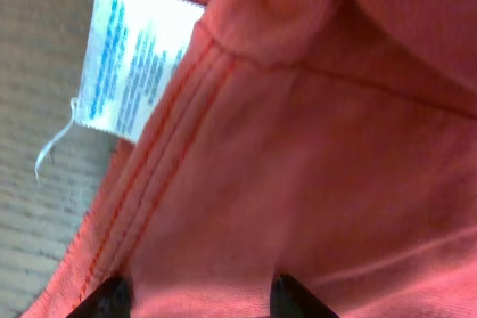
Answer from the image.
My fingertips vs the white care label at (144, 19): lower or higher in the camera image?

lower

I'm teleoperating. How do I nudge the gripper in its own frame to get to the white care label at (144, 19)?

0.4 inches left / 2.6 inches up / 0.6 inches forward

